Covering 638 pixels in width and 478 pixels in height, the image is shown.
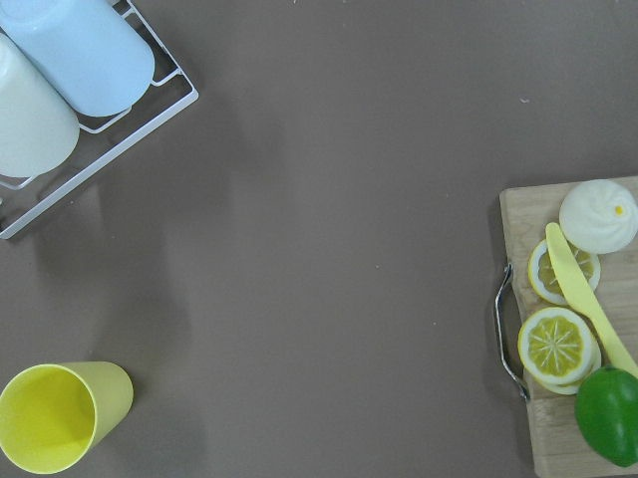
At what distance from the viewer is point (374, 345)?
0.402 meters

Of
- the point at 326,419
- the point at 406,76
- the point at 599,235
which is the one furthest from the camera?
the point at 406,76

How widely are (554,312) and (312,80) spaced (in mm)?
290

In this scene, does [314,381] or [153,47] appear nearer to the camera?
[314,381]

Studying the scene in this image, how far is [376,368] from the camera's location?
1.312 feet

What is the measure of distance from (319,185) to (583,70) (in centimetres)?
26.2

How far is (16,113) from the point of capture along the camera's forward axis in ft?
0.990

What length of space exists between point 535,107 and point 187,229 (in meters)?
0.334

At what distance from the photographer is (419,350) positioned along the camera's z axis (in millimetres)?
400

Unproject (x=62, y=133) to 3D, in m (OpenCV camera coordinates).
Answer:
(-0.188, -0.079, 0.339)

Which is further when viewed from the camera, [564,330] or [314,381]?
[314,381]

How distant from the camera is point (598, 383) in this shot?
13.51 inches

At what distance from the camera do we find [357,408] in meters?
0.397

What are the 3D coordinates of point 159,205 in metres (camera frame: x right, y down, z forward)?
(-0.146, -0.033, 0.426)

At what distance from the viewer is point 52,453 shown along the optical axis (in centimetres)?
34.8

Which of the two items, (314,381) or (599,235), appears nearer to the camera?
(599,235)

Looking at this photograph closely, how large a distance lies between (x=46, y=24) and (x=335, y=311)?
11.60 inches

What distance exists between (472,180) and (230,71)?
245 mm

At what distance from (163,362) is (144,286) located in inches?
2.78

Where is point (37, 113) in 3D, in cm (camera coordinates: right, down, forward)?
(-19.2, -8.8, 31.4)

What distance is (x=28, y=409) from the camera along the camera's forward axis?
14.05 inches

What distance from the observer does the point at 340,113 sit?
0.427 m

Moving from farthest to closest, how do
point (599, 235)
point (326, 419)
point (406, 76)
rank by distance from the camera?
point (406, 76) → point (326, 419) → point (599, 235)
